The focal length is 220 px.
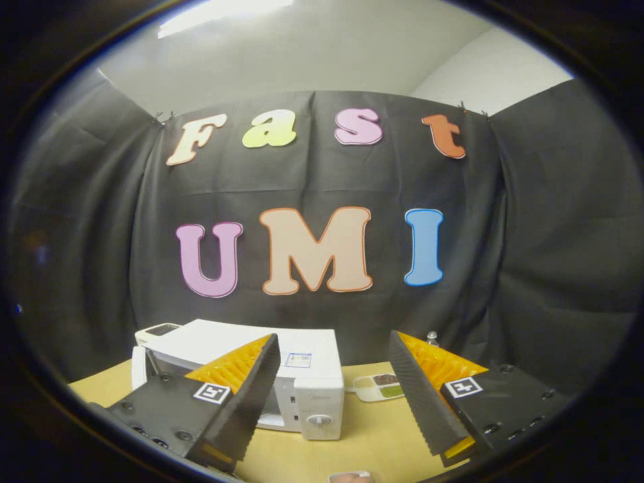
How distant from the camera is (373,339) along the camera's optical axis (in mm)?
676

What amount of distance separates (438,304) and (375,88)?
189.7cm

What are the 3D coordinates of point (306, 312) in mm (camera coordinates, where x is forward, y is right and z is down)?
(682, -55, 271)

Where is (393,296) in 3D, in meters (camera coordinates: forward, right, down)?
(0.687, 0.245, 0.216)

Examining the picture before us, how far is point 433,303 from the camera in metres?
0.685

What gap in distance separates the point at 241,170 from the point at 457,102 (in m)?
1.350

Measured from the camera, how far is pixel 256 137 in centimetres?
74.6

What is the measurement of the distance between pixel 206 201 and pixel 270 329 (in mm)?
562

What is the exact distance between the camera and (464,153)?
69.9 cm

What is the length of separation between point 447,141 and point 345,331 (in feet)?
3.136

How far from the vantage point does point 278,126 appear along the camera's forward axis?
75.0 cm

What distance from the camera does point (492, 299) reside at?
67.6 cm

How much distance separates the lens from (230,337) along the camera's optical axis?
448 millimetres

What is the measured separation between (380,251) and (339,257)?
0.459 feet

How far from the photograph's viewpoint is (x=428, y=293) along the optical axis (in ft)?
2.274

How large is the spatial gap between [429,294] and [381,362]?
347 millimetres

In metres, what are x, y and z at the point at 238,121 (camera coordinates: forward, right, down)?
(0.754, -0.374, -0.603)

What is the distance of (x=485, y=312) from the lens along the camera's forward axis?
2.239ft
